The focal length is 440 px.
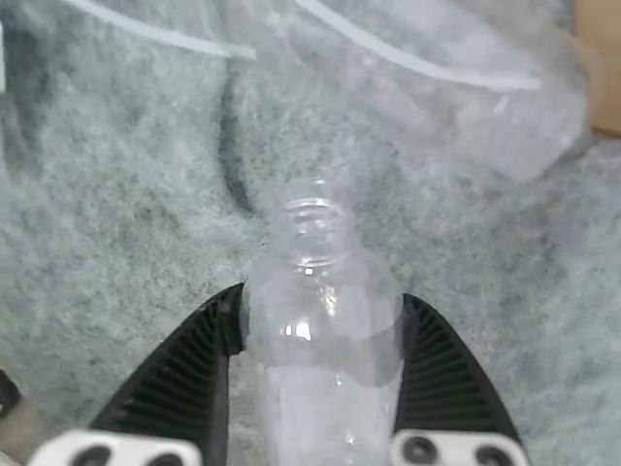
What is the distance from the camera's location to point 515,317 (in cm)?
17.7

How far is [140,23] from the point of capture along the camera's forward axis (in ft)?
0.43

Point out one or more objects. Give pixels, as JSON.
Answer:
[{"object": "clear bottle", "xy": [317, 320]}]

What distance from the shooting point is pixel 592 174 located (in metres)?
0.16

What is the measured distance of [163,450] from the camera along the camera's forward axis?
0.07 metres

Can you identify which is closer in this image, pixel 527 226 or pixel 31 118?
pixel 31 118

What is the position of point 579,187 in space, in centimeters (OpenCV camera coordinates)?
(9.5, -1.7, 16.0)

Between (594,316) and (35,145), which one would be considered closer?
(35,145)

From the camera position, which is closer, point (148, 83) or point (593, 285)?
point (148, 83)

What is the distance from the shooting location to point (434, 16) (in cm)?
13.4

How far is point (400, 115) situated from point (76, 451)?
0.408 ft

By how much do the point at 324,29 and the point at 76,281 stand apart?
0.12 m

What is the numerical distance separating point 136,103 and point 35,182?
45 millimetres

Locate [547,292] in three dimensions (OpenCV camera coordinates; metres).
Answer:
(0.091, 0.023, 0.175)

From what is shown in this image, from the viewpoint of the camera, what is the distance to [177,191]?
145 millimetres

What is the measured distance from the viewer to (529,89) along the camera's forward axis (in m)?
0.14

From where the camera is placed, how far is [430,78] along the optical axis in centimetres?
14.1

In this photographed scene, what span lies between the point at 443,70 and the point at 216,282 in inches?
4.19
